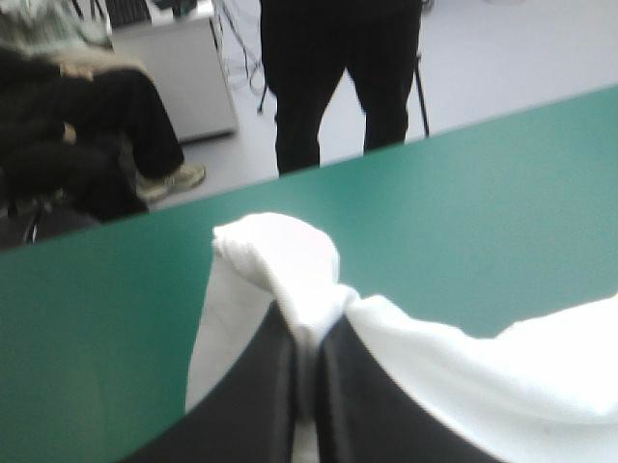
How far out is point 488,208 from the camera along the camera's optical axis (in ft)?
2.211

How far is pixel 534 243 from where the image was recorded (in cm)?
62.0

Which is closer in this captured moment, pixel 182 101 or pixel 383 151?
pixel 383 151

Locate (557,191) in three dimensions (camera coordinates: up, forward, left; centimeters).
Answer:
(2.3, 68.0, -35.6)

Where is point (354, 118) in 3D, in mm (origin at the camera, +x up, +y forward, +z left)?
(414, 2198, -229)

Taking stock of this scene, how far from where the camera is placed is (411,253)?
0.633m

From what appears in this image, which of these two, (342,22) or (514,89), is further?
(514,89)

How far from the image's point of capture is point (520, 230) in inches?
25.13

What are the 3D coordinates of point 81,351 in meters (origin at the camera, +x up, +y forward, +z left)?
(-0.177, 0.592, 0.274)

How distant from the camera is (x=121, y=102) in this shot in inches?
60.56

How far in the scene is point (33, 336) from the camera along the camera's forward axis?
618 mm

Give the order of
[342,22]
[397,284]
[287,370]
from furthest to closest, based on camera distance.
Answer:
[342,22], [397,284], [287,370]

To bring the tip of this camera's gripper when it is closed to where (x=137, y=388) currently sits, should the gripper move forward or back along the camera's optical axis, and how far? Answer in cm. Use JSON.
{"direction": "forward", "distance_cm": 42.6}

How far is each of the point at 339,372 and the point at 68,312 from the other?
0.650 metres

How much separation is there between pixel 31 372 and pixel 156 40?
154.4 cm

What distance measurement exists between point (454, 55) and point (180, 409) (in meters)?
2.345

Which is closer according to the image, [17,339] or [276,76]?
[17,339]

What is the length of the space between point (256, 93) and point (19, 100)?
1298 millimetres

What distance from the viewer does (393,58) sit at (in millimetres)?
1286

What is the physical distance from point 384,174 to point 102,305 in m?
0.449

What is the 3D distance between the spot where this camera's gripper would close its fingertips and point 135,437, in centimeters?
47.4

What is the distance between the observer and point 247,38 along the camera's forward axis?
2864mm

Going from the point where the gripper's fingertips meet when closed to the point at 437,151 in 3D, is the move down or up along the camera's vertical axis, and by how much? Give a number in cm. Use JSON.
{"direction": "up", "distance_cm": 12.2}

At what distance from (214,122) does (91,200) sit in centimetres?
87.5

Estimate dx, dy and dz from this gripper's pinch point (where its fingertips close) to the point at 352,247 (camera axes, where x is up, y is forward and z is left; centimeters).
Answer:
(-2.3, 53.4, -6.4)

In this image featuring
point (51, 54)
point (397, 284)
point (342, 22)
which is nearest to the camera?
point (397, 284)

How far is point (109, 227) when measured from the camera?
2.442 feet
